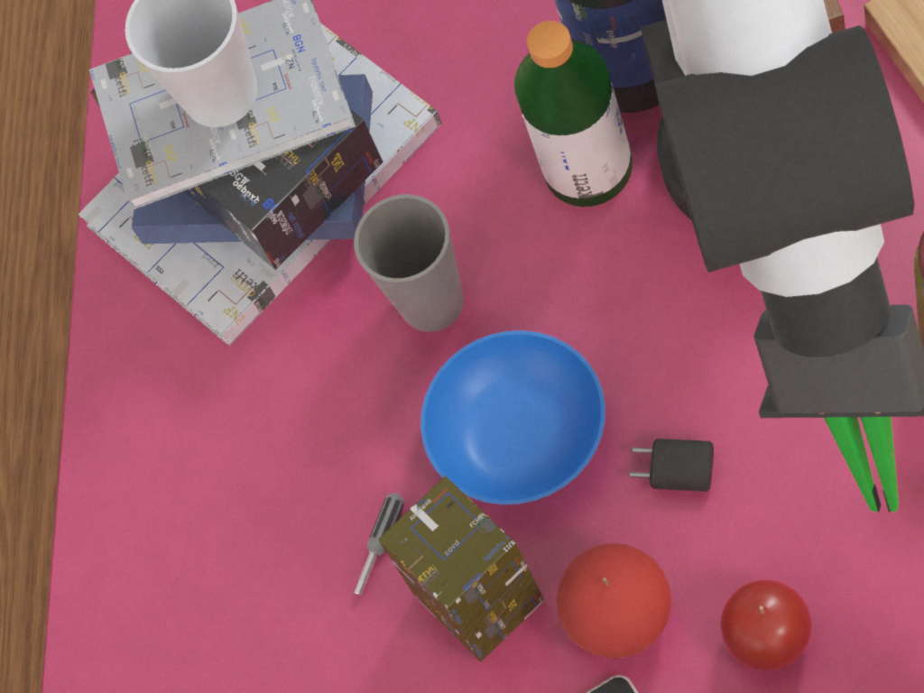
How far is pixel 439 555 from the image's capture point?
5.809 ft

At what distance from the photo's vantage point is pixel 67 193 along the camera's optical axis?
2.866 m

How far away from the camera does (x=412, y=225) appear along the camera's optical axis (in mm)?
1931

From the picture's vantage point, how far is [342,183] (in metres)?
1.956

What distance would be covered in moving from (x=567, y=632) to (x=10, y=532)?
1.039m

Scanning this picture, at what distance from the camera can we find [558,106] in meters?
1.865

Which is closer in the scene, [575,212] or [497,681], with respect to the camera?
[497,681]

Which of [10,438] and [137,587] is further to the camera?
[10,438]

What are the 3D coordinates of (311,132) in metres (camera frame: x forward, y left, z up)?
(1.908, 0.108, 0.154)

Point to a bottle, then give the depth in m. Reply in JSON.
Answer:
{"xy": [572, 117], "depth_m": 1.871}

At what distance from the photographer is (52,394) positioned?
2.771 metres

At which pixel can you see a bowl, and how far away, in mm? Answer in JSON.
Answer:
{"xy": [512, 417], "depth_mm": 1933}

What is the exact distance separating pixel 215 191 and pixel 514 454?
28.8 centimetres

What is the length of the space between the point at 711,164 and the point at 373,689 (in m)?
0.624

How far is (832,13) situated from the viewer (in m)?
1.987

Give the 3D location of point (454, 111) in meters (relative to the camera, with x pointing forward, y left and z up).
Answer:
(2.049, 0.006, 0.182)

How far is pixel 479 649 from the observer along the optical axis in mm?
1848

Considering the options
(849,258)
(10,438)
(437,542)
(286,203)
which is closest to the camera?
(849,258)

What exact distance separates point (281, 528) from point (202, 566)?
0.064 metres
